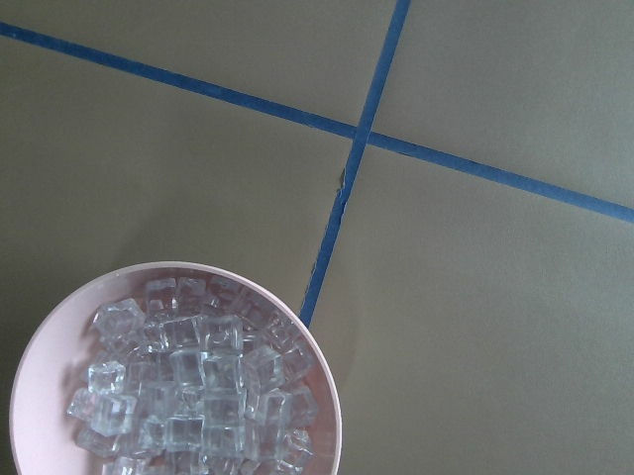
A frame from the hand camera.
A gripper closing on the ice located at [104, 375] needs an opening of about twenty-three millimetres.
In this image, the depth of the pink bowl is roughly three hundred three millimetres.
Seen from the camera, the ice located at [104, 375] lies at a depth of three hundred ten millimetres.
